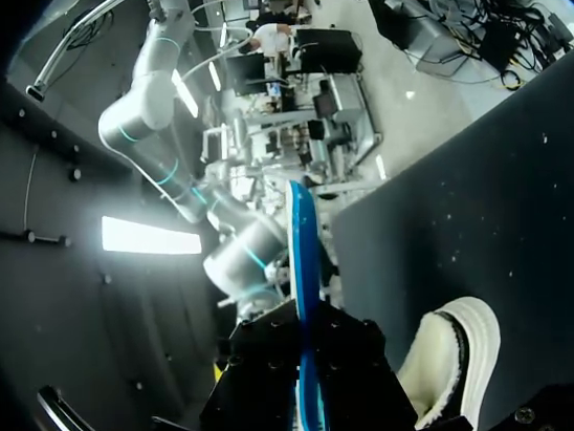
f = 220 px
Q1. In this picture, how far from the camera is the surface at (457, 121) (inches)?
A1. 29.6 in.

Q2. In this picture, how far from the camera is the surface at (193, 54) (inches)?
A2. 146.5 in.

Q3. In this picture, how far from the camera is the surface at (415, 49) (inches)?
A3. 22.2 in.

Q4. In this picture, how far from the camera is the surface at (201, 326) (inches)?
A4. 147.0 in.

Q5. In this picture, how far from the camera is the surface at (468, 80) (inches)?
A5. 21.3 in.

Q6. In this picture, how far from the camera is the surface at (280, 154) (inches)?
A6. 144.9 in.

